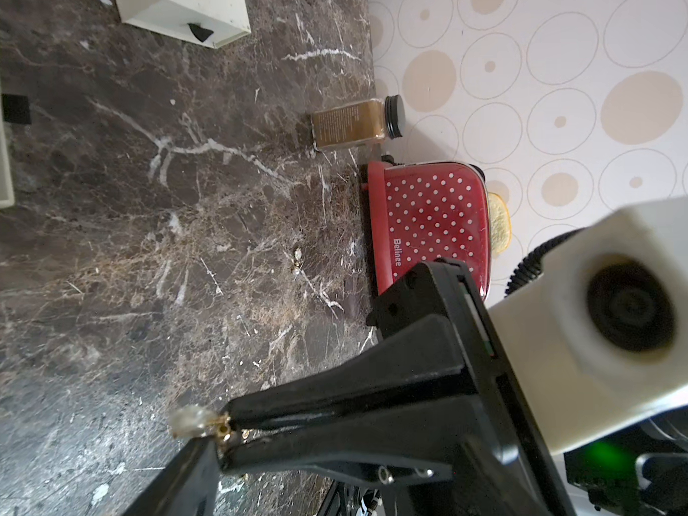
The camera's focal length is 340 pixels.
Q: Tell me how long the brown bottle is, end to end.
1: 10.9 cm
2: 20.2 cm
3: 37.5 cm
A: 1
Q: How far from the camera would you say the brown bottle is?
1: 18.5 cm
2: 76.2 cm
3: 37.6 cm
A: 3
